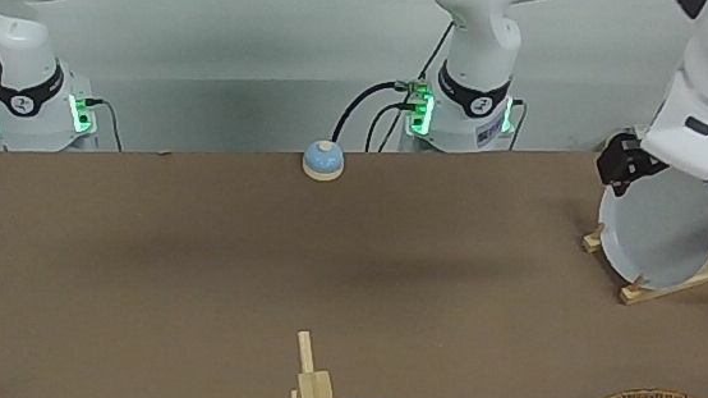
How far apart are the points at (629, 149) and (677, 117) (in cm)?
10.1
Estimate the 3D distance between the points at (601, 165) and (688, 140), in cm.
15.7
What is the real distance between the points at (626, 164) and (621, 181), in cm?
4.4
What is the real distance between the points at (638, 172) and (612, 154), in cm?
3.6
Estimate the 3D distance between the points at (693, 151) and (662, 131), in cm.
3.0
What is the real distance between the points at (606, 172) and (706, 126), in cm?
15.7
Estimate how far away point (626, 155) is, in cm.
76.6
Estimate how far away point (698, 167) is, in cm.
66.1
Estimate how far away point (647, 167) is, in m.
0.791
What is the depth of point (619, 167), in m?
0.782
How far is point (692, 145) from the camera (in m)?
0.660
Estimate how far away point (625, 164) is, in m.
0.775
